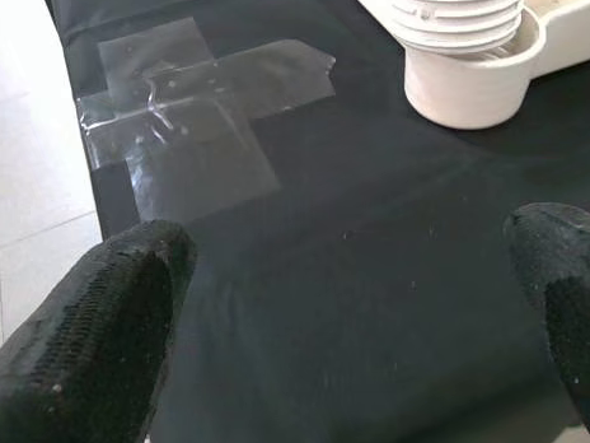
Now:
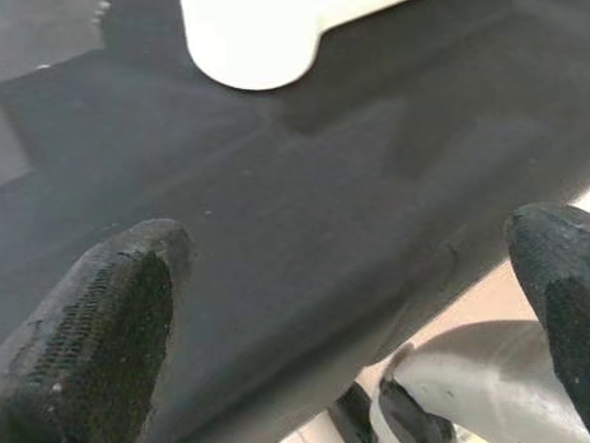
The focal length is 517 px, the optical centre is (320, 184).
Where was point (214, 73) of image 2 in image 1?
[429, 114]
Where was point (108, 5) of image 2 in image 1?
[335, 60]
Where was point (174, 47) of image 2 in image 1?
[394, 95]
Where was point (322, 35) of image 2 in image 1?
[530, 81]
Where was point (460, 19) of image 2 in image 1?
out of view
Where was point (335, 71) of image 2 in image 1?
[543, 116]
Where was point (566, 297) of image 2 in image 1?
on the gripper
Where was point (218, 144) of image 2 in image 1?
[436, 174]
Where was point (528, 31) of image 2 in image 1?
out of view
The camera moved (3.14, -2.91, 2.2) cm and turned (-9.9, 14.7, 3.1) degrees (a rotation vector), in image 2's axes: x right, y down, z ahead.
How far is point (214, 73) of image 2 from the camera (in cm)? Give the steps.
In image 1: (429, 114)
Lens distortion: small
Corrected for the turn = (429, 114) rotated by (9.9, -14.7, -3.1) degrees = (290, 19)
Shift in x = 290 − 214 = 76 px
Pixels from centre = 290 − 320 = -30 px
Depth = (focal length × move right − pixels from centre × move ahead) ÷ shift = (517 × 3.14 − (-30) × 2.2) ÷ 76 = (1623.38 − (-66)) ÷ 76 = 1689.38 ÷ 76 = 22.2 cm
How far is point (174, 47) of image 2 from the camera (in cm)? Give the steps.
In image 1: (394, 95)
Lens distortion: small
Corrected for the turn = (394, 95) rotated by (9.9, -14.7, -3.1) degrees = (253, -1)
Shift in x = 253 − 174 = 79 px
Pixels from centre = 253 − 320 = -67 px
Depth = (focal length × move right − pixels from centre × move ahead) ÷ shift = (517 × 3.14 − (-67) × 2.2) ÷ 79 = (1623.38 − (-147.4)) ÷ 79 = 1770.78 ÷ 79 = 22.4 cm
